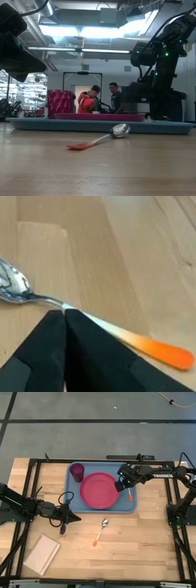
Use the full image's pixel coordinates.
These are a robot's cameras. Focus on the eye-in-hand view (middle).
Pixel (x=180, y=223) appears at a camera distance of 41.1 centimeters.
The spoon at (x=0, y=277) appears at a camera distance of 25.9 centimeters.
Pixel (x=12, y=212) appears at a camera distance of 35.0 centimeters.
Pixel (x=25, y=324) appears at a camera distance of 25.6 centimeters.
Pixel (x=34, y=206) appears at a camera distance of 36.6 centimeters.
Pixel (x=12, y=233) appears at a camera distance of 32.7 centimeters.
